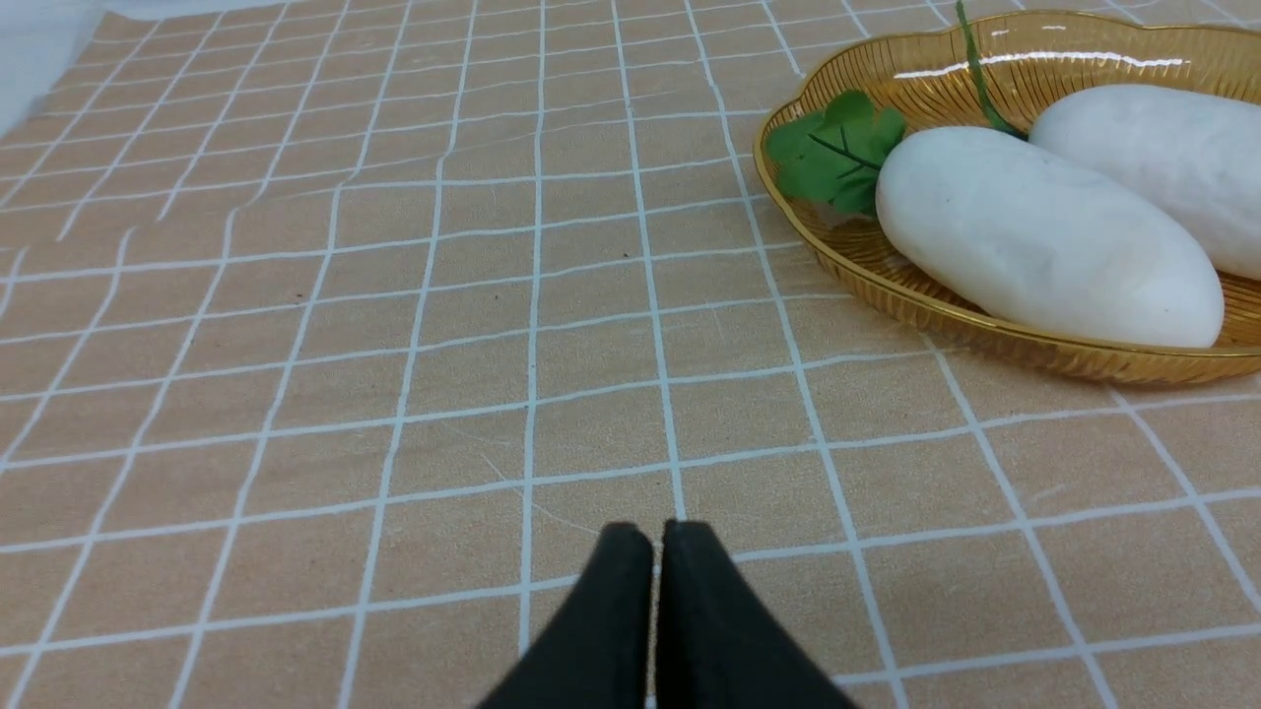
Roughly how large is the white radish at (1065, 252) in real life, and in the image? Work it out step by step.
Real span ≈ 12.2 cm
Endpoints: (880, 174), (1223, 319)
Span in the image = √((1223 − 880)² + (319 − 174)²) = 372 px
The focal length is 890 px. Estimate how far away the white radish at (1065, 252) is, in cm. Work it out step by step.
Distance from the camera = focal length × real span / span in the image = 890 × 12.2 / 372 = 29.2 cm
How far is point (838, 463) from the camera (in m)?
0.287
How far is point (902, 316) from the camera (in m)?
0.321
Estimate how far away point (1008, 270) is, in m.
0.295
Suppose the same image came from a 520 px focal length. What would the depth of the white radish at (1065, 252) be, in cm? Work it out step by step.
Distance from the camera = focal length × real span / span in the image = 520 × 12.2 / 372 = 17.1 cm
